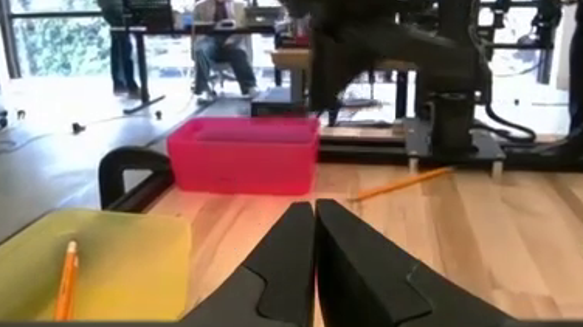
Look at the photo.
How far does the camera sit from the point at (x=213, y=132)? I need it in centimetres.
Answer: Approx. 70.8 centimetres
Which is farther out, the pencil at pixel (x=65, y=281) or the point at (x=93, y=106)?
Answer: The point at (x=93, y=106)
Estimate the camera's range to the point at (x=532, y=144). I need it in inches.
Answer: Approx. 27.7 inches
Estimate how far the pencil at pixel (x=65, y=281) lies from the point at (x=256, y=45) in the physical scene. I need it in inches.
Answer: Approx. 138.0 inches
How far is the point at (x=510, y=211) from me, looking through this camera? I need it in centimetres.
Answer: Approx. 56.2 centimetres
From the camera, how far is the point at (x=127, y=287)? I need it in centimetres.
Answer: Approx. 40.0 centimetres
